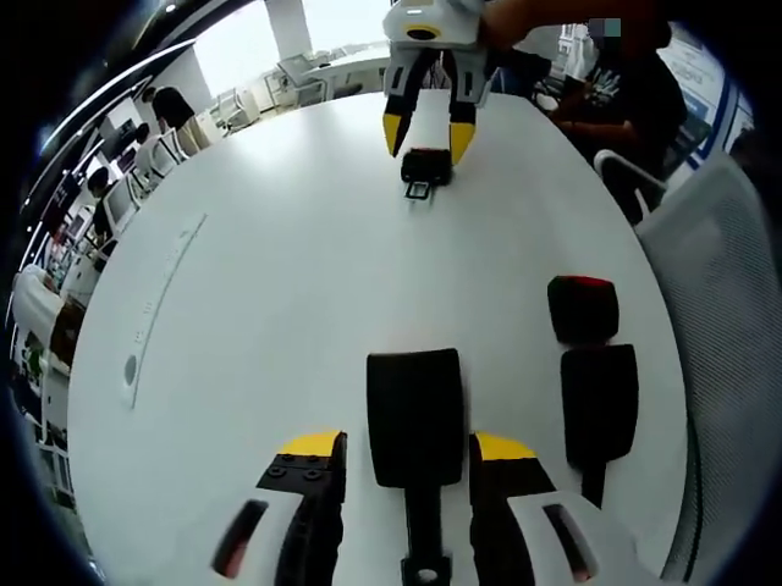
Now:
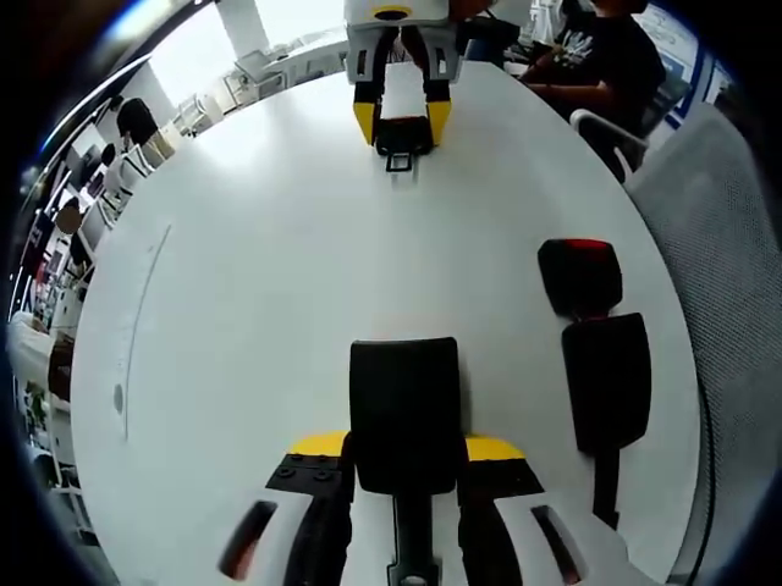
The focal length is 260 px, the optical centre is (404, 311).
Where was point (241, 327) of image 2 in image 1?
[259, 319]
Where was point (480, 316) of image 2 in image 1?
[486, 335]
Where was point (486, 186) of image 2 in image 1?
[503, 218]
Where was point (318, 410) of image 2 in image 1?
[325, 405]
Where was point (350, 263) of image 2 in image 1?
[371, 274]
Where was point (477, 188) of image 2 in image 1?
[494, 219]
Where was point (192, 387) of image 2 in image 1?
[201, 369]
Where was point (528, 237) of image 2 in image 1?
[537, 268]
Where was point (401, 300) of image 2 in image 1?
[415, 313]
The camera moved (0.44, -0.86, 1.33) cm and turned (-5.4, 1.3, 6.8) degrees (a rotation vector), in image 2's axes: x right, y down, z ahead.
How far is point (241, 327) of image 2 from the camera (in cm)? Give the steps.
In image 1: (259, 319)
Lens distortion: too large to triangulate
Depth by eye ~ 16.3 cm
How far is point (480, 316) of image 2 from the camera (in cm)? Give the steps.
In image 1: (486, 335)
Lens distortion: small
Without the rotation = (486, 335) rotated by (5.4, -1.3, -6.8) degrees = (480, 301)
Shift in y = 301 - 316 = -15 px
Pixels from centre = 301 - 311 = -10 px
Depth = (focal length * move down - pixels from centre * move ahead) / shift = (260 * (-0.86) - (-10) * 1.33) / (-15) = (-223.6 - (-13.3)) / (-15) = -210.3 / (-15) = 14.0 cm
